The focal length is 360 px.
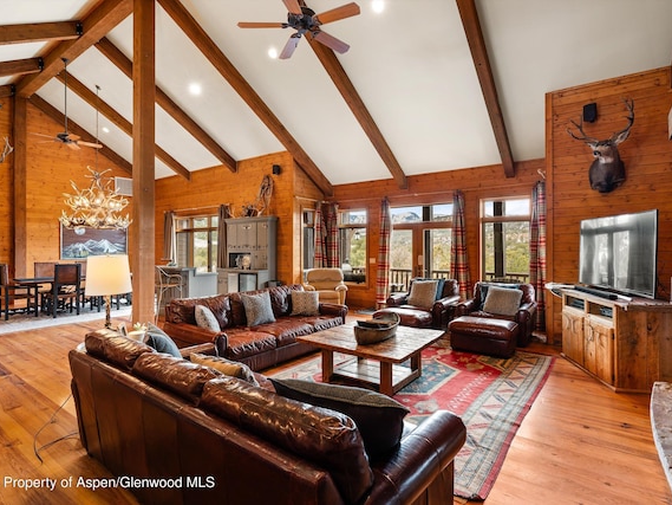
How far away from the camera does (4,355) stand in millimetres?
4538

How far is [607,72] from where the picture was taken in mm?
4505

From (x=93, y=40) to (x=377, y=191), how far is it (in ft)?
18.8

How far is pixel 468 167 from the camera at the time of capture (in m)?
6.66

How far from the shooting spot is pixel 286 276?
799 centimetres

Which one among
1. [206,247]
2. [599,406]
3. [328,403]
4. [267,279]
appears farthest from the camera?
[206,247]

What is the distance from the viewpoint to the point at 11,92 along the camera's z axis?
26.9ft

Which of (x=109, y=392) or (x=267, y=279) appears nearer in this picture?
(x=109, y=392)

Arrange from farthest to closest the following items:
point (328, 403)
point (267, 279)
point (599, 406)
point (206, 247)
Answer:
point (206, 247) → point (267, 279) → point (599, 406) → point (328, 403)

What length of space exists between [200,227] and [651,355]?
9.88 m

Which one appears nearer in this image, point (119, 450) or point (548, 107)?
point (119, 450)

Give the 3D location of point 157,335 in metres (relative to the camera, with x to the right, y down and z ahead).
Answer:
(-1.27, 0.59, 2.56)

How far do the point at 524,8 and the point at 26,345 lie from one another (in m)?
7.59

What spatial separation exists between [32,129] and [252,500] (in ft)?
36.3

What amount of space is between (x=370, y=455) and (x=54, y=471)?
2.19m

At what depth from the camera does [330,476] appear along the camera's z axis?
1053 mm

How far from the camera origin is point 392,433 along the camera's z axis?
4.41ft

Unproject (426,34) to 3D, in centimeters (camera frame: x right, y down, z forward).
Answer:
(116, -277, 461)

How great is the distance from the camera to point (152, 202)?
15.3 ft

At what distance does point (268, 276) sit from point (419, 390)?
5094 millimetres

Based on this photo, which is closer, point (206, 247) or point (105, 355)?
point (105, 355)

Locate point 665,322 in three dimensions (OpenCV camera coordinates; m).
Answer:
(3.05, 0.65, 3.36)

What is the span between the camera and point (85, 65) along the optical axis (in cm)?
719
